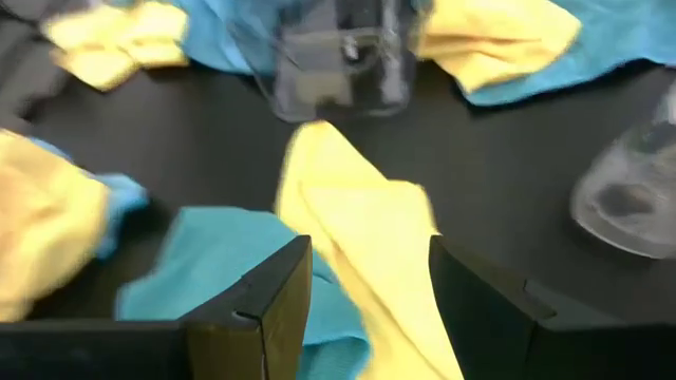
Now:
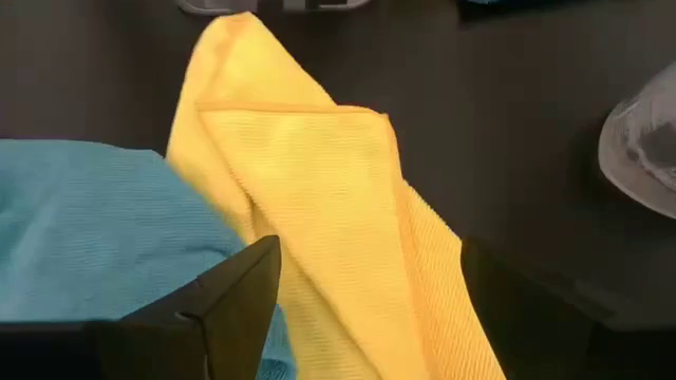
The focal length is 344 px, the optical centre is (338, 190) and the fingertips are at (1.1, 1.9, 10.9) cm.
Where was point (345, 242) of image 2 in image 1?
[398, 271]
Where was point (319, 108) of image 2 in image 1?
[377, 183]
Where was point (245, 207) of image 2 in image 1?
[333, 250]
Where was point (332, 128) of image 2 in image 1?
[386, 196]
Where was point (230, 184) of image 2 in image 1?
[323, 235]
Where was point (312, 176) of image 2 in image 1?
[375, 228]
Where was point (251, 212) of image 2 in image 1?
[336, 253]
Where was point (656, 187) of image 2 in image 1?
[613, 230]
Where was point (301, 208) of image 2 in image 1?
[369, 249]
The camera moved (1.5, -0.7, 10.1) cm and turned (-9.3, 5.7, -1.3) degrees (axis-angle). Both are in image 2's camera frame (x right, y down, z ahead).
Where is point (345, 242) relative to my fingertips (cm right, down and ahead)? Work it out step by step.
Match in image 1: (398, 271)
Lens distortion: small
With the camera's turn undone = (398, 271) rotated by (9.3, -5.7, 1.3) degrees = (361, 214)
Disparity in y = 214 - 242 = -28 px
Pixels from centre = 214 - 190 = 24 px
Depth = (focal length * move down - pixels from centre * move ahead) / disparity = (344 * (-0.7) - 24 * 10.1) / (-28) = (-240.8 - 242.4) / (-28) = -483.2 / (-28) = 17.3 cm
Right of the camera = (x - centre x) * depth / focal length = (345 - 338) * 17.3 / 344 = 0.4 cm
Down from the camera = (y - centre y) * depth / focal length = (242 - 190) * 17.3 / 344 = 2.6 cm
Offset = (right, down, depth) - fingertips = (0.4, 2.6, 17.3) - (1.1, 1.9, 10.9) = (-0.7, 0.7, 6.4) cm
Between the fingers? no
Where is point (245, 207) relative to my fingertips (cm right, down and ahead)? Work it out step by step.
Match in image 1: (333, 250)
Lens distortion: small
With the camera's turn undone = (333, 250) rotated by (9.3, -5.7, 1.3) degrees = (298, 193)
Disparity in x = 298 - 245 = 53 px
Pixels from centre = 298 - 338 = -40 px
Depth = (focal length * move right - pixels from centre * move ahead) / disparity = (344 * 1.5 - (-40) * 10.1) / 53 = (516 - (-404)) / 53 = 920 / 53 = 17.4 cm
Right of the camera = (x - centre x) * depth / focal length = (245 - 338) * 17.4 / 344 = -4.7 cm
Down from the camera = (y - centre y) * depth / focal length = (207 - 190) * 17.4 / 344 = 0.9 cm
Offset = (right, down, depth) - fingertips = (-4.7, 0.9, 17.4) - (1.1, 1.9, 10.9) = (-5.8, -1.0, 6.5) cm
Between the fingers? no
